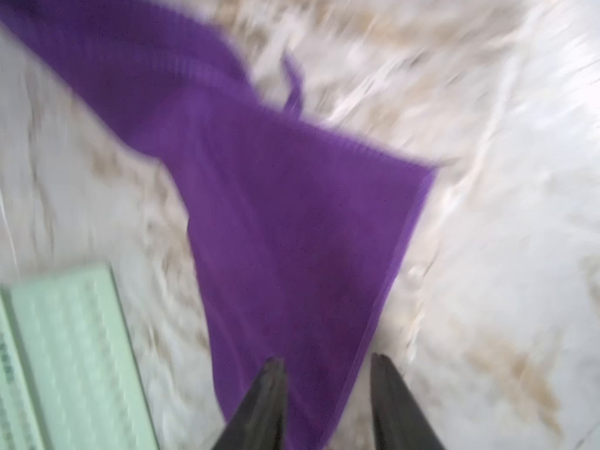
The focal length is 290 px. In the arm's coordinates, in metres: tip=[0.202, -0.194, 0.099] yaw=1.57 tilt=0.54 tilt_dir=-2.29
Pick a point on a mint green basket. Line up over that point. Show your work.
Mint green basket: pixel (29, 363)
Where the gripper would land: (391, 275)
Error right in the image: about -0.256 m
Error up in the image: about -0.078 m
Image right, in the arm's axes = (cos(yaw), sin(yaw)) = (cos(1.57), sin(1.57)) = (0.001, 1.000)
Image up, in the arm's axes = (-sin(yaw), cos(yaw)) = (-1.000, 0.001)
Move = error right * image right + error up * image up = -0.256 * (0.001, 1.000) + (-0.078) * (-1.000, 0.001) = (0.078, -0.256) m
Target = tip + move = (0.202, -0.194) + (0.078, -0.256) = (0.280, -0.450) m
Distance to move = sqrt(0.078^2 + (-0.256)^2) = 0.268 m
Lined up before moving (within 0.02 m)? 0.268 >= 0.02, so no
